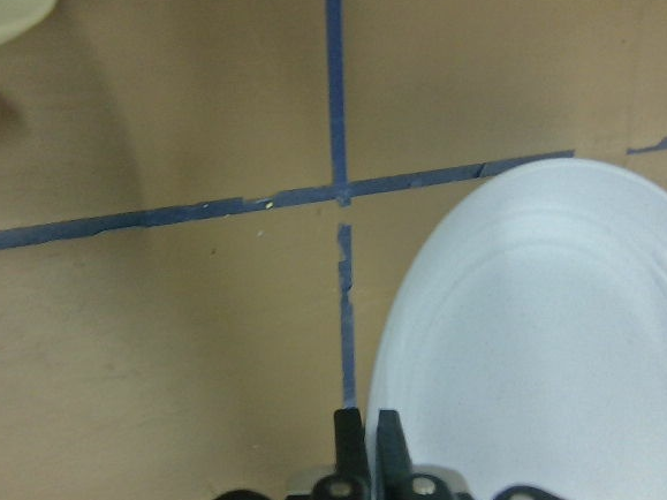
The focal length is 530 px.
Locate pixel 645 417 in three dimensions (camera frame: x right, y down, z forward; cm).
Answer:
(12.6, 6.8, 21.7)

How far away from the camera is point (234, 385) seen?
35.0 centimetres

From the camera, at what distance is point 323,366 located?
0.371 meters

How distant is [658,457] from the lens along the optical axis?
215 millimetres

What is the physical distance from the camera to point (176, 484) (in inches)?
13.95

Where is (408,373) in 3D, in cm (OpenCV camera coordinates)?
(2.9, 4.9, 21.0)

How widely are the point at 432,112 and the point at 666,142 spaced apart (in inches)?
8.51

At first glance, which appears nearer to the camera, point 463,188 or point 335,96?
point 335,96

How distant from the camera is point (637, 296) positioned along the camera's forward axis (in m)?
0.217

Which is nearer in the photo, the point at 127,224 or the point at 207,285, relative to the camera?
the point at 127,224

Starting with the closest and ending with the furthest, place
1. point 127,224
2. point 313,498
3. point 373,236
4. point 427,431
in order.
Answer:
point 313,498
point 427,431
point 127,224
point 373,236

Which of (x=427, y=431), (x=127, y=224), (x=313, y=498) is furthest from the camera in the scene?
(x=127, y=224)

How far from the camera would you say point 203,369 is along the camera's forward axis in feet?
1.112

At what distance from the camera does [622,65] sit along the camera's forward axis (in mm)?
391

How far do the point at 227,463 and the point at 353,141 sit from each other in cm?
23.3

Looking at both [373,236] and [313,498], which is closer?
[313,498]

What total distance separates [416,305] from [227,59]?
0.580ft

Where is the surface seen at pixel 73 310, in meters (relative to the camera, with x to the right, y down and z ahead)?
(-0.147, 0.034, 0.299)

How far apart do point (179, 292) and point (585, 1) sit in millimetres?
330

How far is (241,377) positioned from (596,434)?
0.215 m

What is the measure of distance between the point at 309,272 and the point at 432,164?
0.109m

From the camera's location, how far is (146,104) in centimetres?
28.4

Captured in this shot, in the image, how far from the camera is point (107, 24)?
10.53 inches
